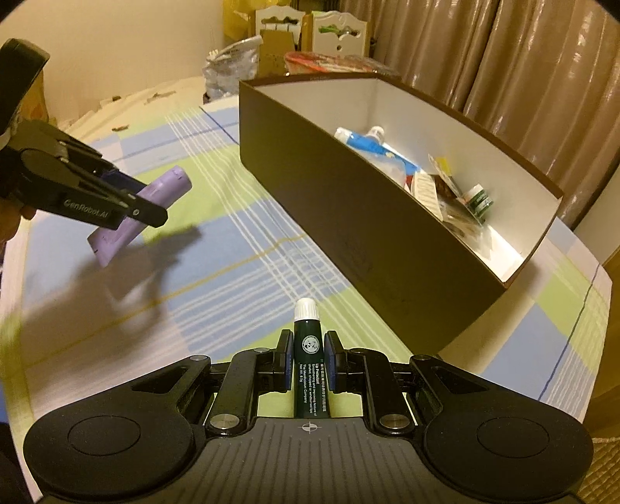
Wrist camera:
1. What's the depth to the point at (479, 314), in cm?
15.6 cm
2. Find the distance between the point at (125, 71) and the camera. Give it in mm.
1112 mm
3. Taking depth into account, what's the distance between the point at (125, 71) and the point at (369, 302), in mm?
1814 mm
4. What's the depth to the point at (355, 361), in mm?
95 mm
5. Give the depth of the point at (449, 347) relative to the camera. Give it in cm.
23.6 cm
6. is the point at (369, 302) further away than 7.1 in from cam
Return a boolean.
True
